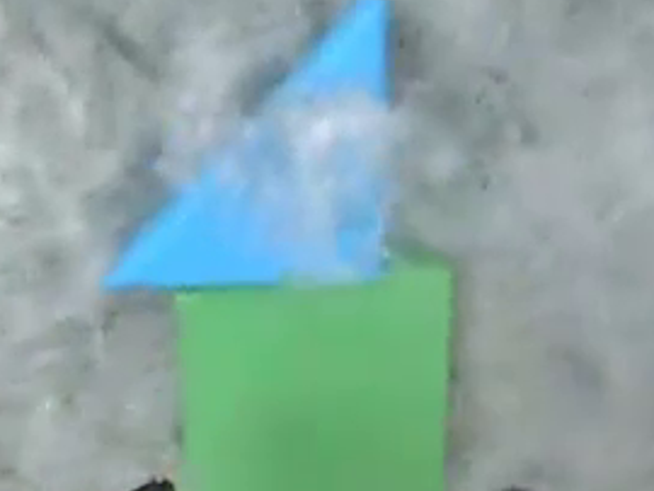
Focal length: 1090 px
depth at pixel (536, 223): 149 millimeters
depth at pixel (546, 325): 155 millimeters
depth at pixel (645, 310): 156 millimeters
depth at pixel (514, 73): 141 millimeters
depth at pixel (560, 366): 157 millimeters
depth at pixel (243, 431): 145 millimeters
